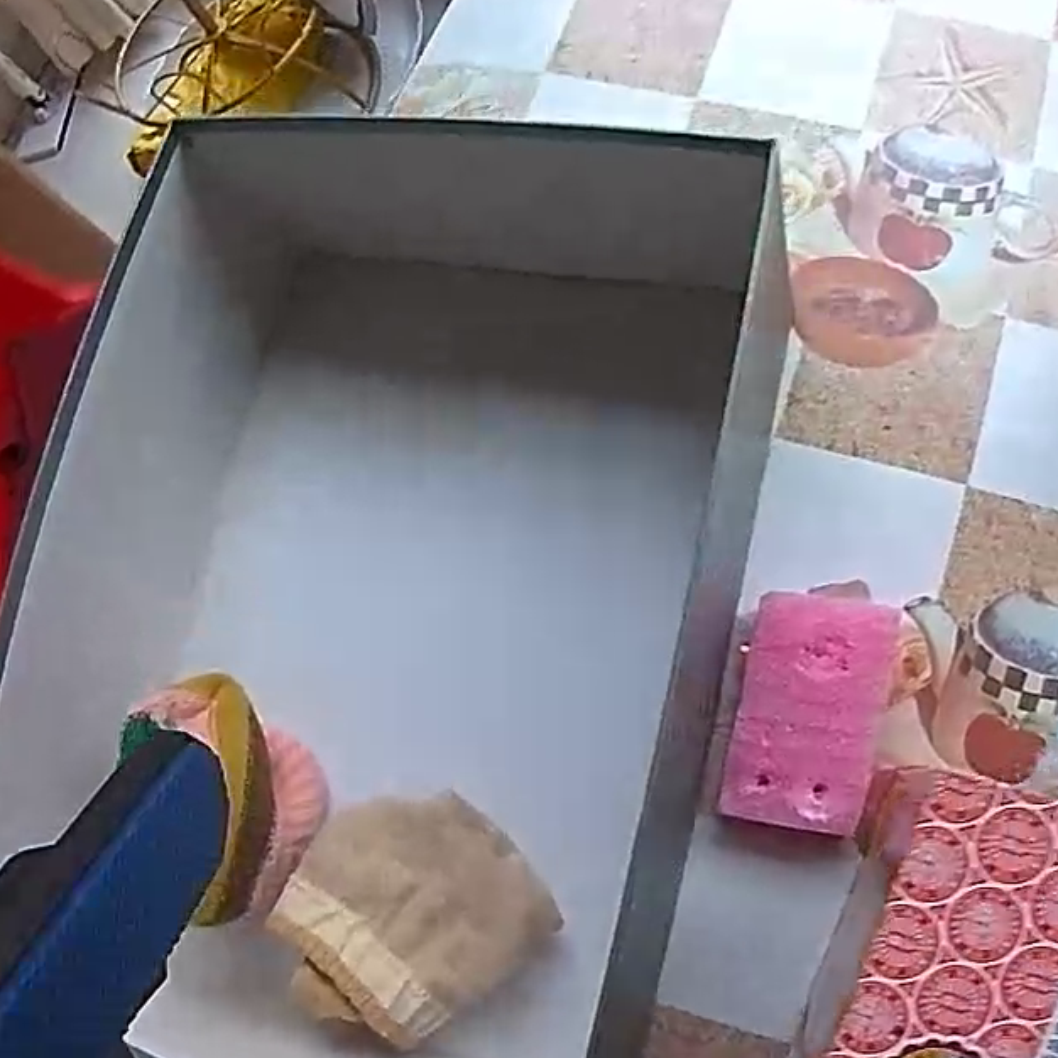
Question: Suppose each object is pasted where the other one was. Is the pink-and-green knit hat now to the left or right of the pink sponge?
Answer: Right

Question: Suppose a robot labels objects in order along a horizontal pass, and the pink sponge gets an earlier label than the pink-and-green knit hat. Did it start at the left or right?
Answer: Right

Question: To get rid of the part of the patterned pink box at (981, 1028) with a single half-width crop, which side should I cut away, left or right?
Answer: Right

